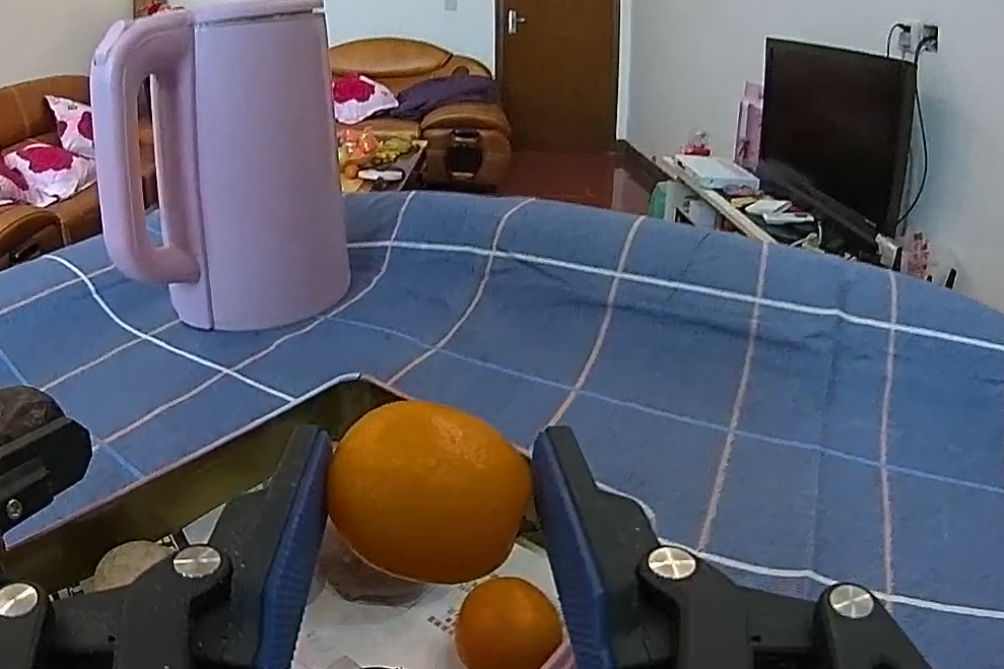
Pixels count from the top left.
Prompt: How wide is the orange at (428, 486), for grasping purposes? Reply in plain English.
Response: The span of the orange at (428, 486) from edge to edge is 0.036 m.

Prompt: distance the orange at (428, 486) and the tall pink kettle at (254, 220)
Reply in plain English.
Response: The straight-line distance between the orange at (428, 486) and the tall pink kettle at (254, 220) is 0.309 m.

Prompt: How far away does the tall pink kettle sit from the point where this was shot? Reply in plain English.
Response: The distance from the camera to the tall pink kettle comes out to 0.383 m.

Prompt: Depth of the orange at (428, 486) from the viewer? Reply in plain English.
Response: As far as I can tell, the orange at (428, 486) is 0.104 m from the camera.

